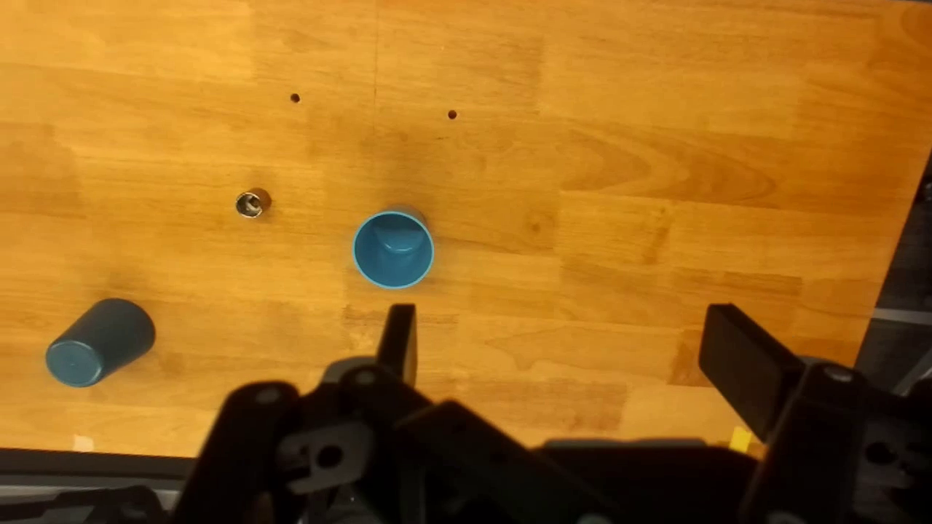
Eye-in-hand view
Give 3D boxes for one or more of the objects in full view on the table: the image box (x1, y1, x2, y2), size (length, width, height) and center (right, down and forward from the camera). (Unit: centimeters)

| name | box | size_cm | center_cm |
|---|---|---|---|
| metal socket | [235, 188, 272, 218] | [2.5, 2.3, 5.8] | [-21.2, -6.4, 54.8] |
| blue cup | [46, 298, 156, 387] | [6.5, 5.9, 9.1] | [-38.4, 8.2, 57.8] |

